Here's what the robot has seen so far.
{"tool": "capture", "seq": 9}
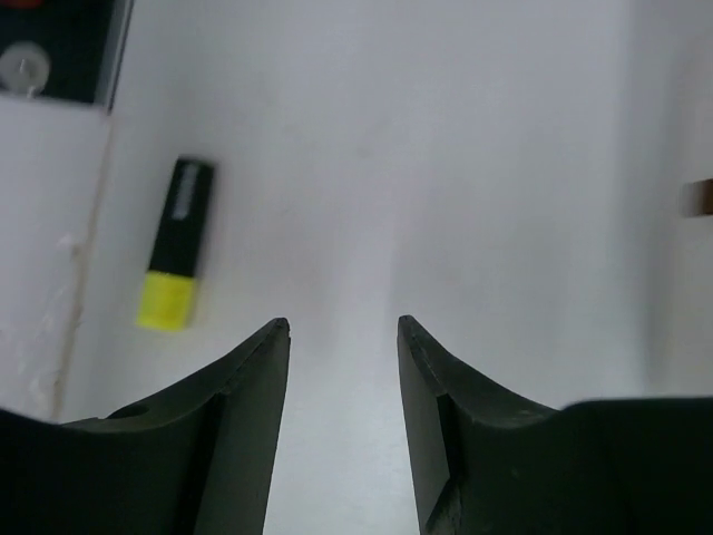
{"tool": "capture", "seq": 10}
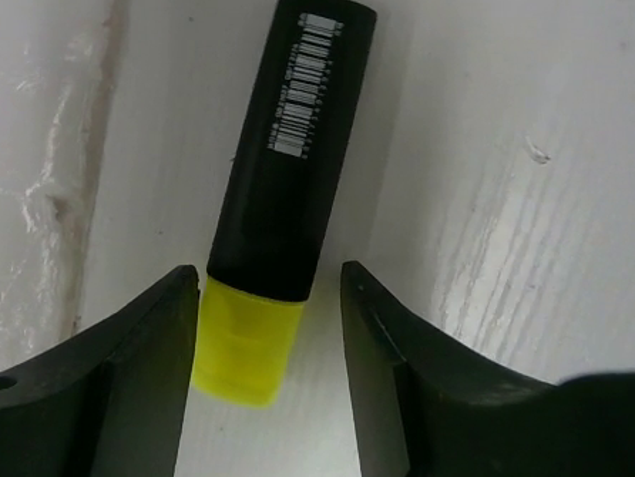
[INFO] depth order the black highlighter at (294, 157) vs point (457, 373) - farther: the black highlighter at (294, 157)
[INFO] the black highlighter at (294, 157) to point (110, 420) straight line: 7.3 centimeters
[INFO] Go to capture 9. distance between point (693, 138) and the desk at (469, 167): 14.3 centimeters
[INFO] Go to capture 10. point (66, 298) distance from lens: 16.2 centimeters
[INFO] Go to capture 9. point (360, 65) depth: 29.4 centimeters
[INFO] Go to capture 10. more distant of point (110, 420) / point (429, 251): point (429, 251)
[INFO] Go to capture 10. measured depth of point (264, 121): 13.1 centimeters
